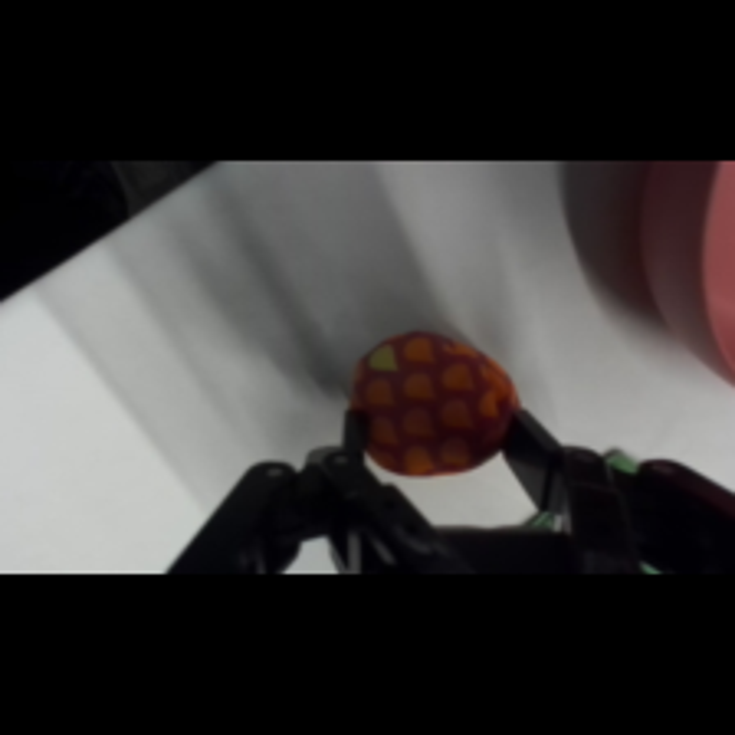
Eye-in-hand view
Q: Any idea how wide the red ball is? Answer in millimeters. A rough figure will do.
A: 61 mm
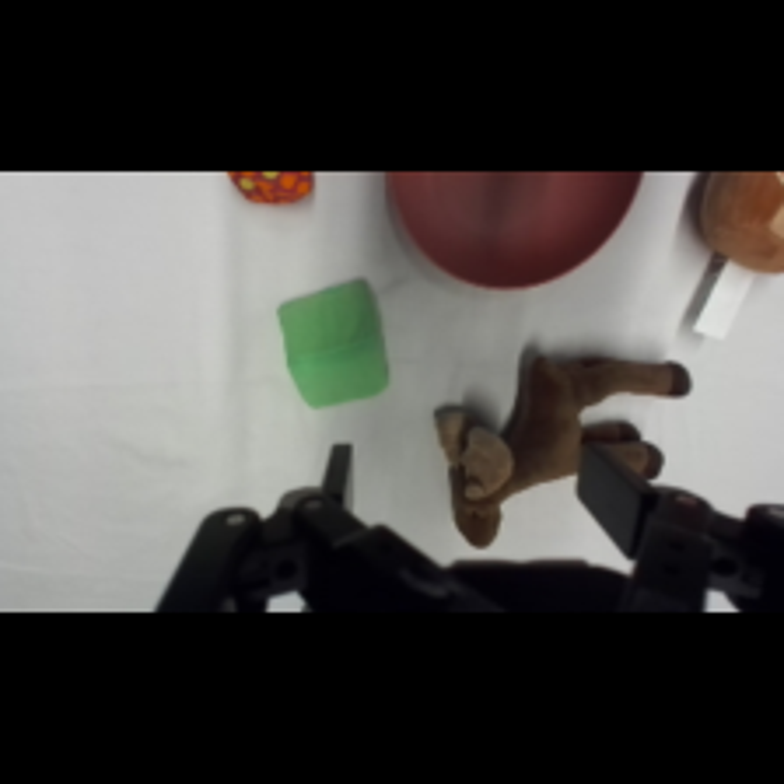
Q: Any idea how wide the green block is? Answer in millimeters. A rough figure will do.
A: 76 mm
